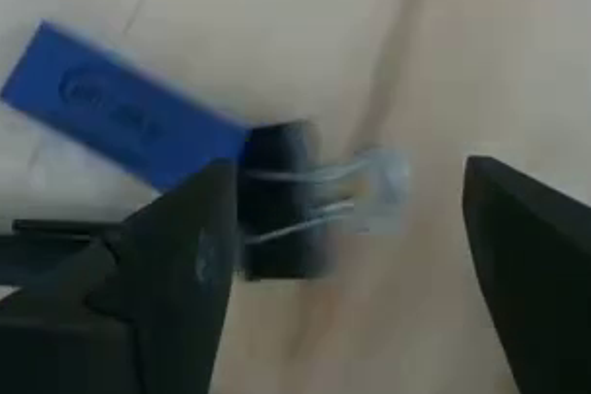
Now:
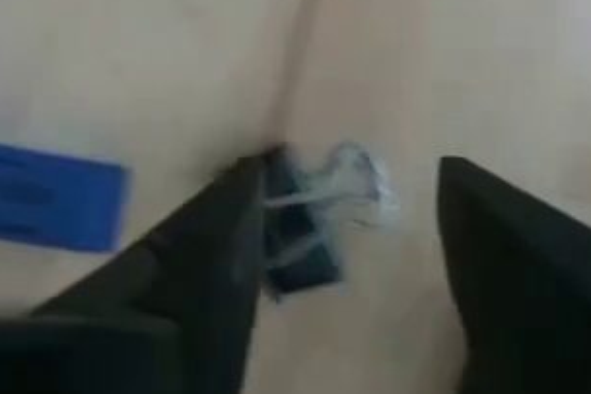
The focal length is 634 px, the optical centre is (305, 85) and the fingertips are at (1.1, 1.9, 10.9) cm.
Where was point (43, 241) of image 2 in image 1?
[138, 169]
